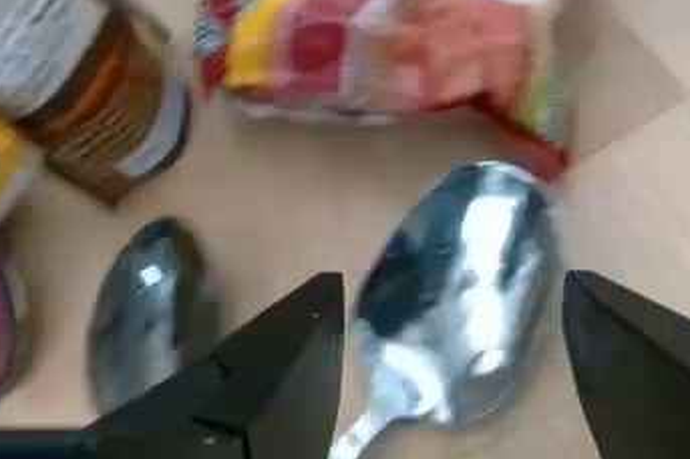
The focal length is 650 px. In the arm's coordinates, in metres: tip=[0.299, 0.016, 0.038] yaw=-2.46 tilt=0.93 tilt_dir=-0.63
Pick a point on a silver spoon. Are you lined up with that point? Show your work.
Silver spoon: at (459, 292)
Where the gripper would land if lowered vertically: (486, 342)
Gap right in the picture ≈ -0.005 m
Gap up in the picture ≈ 0.010 m
Picture right, in the arm's axes = (cos(yaw), sin(yaw)) = (cos(-2.46), sin(-2.46)) = (-0.777, -0.630)
Picture up, in the arm's axes = (-sin(yaw), cos(yaw)) = (0.630, -0.777)
Move = gap right · picture right + gap up · picture up = -0.005 · (-0.777, -0.630) + 0.010 · (0.630, -0.777) = (0.010, -0.005) m
Goal = tip + move = (0.299, 0.016) + (0.010, -0.005) = (0.309, 0.011) m
Length of the move = √(0.010² + (-0.005)²) = 0.011 m
Lined up (within 0.02 m)? 0.011 < 0.02, so yes
